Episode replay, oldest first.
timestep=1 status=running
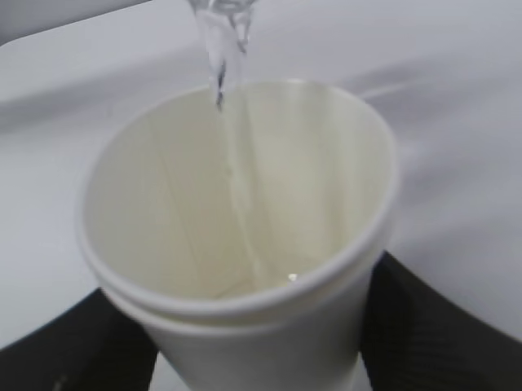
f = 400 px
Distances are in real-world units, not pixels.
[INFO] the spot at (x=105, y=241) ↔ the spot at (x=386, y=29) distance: 39.2 centimetres
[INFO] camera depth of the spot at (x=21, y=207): 29.6 centimetres
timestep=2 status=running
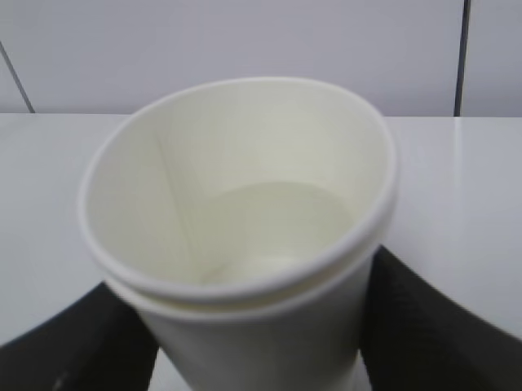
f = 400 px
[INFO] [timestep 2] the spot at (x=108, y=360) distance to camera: 7.4 centimetres
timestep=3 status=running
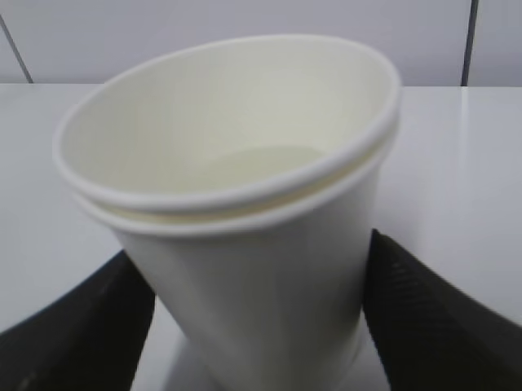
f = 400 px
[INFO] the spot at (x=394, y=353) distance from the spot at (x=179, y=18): 29.1 centimetres
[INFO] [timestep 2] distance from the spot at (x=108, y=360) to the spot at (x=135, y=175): 4.4 centimetres
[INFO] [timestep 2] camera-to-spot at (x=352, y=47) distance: 27.1 centimetres
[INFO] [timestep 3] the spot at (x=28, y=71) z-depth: 41.4 centimetres
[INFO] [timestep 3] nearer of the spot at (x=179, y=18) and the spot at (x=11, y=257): The spot at (x=11, y=257)
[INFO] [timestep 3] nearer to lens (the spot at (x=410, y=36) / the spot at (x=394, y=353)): The spot at (x=394, y=353)
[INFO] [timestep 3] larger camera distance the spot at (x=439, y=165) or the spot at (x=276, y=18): The spot at (x=276, y=18)
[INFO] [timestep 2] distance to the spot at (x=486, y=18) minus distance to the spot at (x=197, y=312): 16.8 centimetres
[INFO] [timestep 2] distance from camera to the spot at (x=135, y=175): 10.1 centimetres
